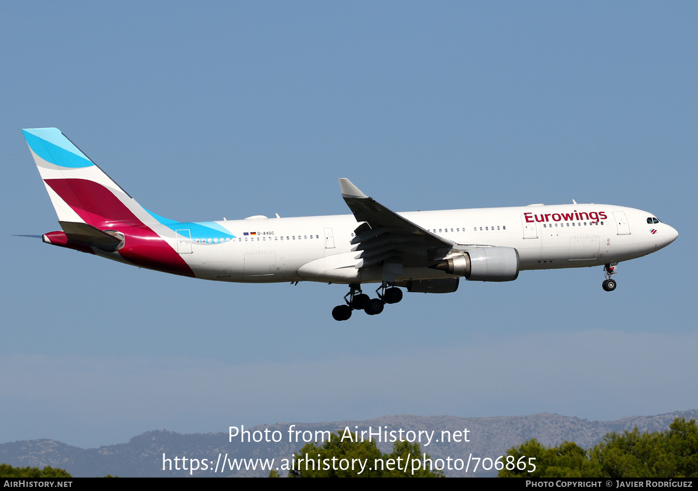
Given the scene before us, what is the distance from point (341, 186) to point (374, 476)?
109ft

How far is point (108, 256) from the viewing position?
128ft

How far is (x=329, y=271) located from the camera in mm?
40188

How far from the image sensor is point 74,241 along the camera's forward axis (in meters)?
38.0

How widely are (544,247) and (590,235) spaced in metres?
2.78

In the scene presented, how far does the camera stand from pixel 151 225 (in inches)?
1570

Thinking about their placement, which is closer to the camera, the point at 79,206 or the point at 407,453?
the point at 79,206

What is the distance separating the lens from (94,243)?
3847cm

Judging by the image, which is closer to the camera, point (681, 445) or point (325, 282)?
point (325, 282)

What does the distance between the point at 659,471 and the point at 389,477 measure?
22.3 meters

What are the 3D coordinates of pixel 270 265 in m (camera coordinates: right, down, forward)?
(-3.89, 0.99, 39.81)

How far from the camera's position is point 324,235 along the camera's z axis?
40438 millimetres

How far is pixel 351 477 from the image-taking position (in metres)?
60.9

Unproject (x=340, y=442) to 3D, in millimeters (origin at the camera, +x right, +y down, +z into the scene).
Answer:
(-763, 17723, 71812)

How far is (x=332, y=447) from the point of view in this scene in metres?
71.6

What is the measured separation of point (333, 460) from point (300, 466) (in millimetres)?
3247

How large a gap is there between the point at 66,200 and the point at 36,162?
8.66ft

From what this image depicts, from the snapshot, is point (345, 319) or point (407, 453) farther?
point (407, 453)

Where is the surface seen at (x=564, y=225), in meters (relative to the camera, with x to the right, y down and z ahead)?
(11.35, -1.08, 42.06)

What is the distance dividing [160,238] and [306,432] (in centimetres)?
1876

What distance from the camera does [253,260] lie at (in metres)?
39.5
